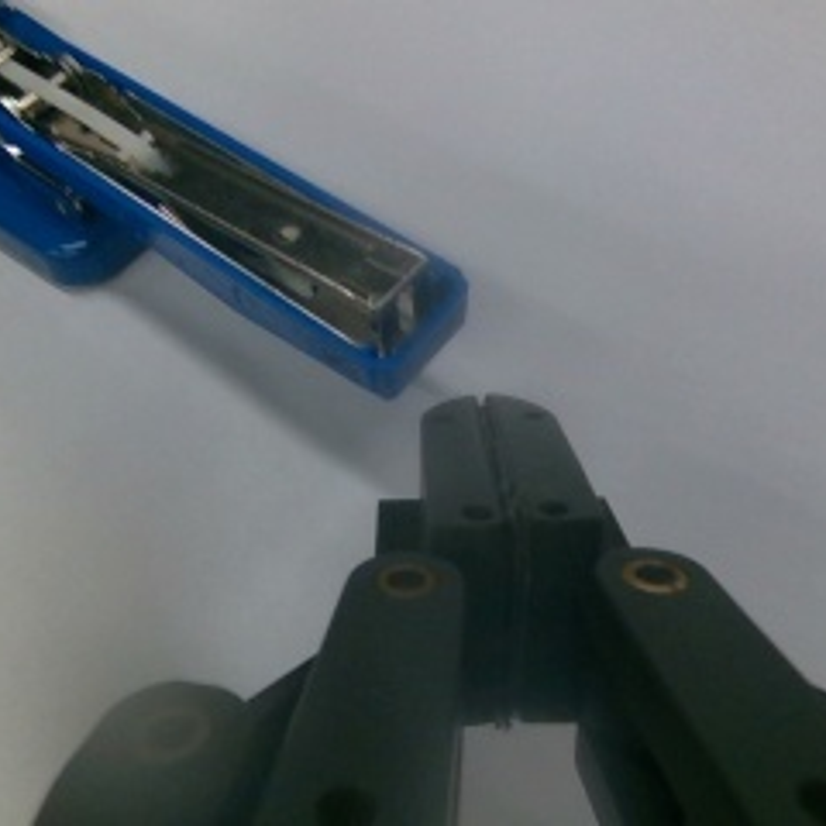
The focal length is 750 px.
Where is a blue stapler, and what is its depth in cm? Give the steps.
Position in the image: (5, 122)
Opposite edges: (49, 278), (157, 94)
Size in pixels = √((157 - 49)² + (278 - 94)²) = 213 px
True size ≈ 4.7 cm
Distance from the camera = focal length · true size / size in pixels = 750 · 4.7 / 213 = 16.5 cm
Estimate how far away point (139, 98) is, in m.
0.157
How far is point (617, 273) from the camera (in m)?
0.170
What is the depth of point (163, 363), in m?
0.161
